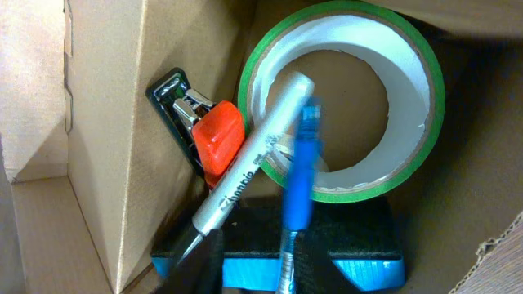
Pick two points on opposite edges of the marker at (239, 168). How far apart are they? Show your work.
Actual size ≈ 1.1 cm
Endpoints: (231, 163), (251, 177)
Size in the image = √((251 − 231)² + (177 − 163)²) = 24 px
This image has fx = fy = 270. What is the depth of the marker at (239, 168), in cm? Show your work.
Distance = focal length × actual size ÷ size in the image = 270 × 1.1 ÷ 24 = 12.4 cm
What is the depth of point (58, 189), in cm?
21.6
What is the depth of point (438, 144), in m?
0.138
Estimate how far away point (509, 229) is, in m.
0.077
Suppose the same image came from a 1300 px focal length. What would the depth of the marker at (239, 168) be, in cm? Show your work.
Distance = focal length × actual size ÷ size in the image = 1300 × 1.1 ÷ 24 = 59.6 cm
